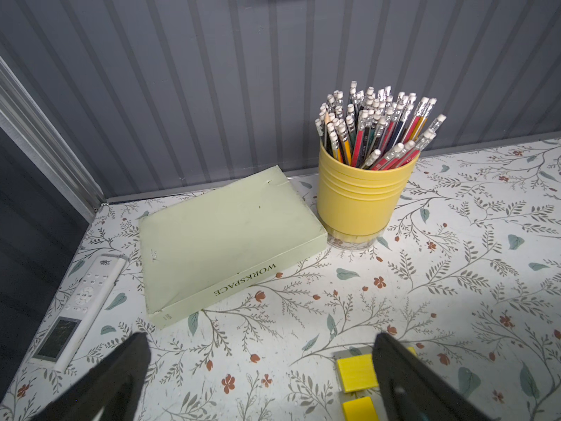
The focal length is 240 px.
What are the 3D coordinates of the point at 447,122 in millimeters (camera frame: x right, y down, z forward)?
(347, -174, 529)

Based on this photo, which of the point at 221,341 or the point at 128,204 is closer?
the point at 221,341

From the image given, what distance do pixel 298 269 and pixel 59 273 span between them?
0.458 m

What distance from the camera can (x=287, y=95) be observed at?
436 millimetres

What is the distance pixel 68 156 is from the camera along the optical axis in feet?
1.409

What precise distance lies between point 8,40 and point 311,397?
2.008ft

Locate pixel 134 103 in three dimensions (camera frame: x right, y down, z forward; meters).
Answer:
(-0.262, -0.180, 0.399)

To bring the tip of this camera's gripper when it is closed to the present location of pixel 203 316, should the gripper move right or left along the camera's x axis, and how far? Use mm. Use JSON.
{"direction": "left", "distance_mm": 101}

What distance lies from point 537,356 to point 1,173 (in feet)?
2.499

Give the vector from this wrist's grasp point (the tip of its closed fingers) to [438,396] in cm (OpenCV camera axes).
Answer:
(5.0, -0.4, -2.8)

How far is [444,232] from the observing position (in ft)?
1.320

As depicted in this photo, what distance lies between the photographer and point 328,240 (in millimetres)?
382

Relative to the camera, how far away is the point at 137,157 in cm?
47.0

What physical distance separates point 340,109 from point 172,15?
10.99 inches

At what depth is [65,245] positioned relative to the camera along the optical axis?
0.435 meters

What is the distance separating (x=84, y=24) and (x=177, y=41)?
130 mm

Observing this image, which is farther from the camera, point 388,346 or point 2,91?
point 2,91

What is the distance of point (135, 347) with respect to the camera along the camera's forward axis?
0.082 meters

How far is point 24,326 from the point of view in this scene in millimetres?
342

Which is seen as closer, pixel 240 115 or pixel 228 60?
pixel 228 60

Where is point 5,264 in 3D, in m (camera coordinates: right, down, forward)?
(-0.426, 0.078, 0.325)

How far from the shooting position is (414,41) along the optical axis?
0.410 metres

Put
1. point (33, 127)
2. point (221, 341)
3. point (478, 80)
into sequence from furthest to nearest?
point (478, 80)
point (33, 127)
point (221, 341)

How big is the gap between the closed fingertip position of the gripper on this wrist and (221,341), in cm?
24.8

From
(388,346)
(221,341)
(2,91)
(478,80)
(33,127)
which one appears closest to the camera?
(388,346)

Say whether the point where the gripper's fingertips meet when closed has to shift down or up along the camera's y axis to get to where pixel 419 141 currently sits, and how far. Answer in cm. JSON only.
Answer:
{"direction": "up", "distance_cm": 11.3}

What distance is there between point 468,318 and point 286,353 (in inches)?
9.16
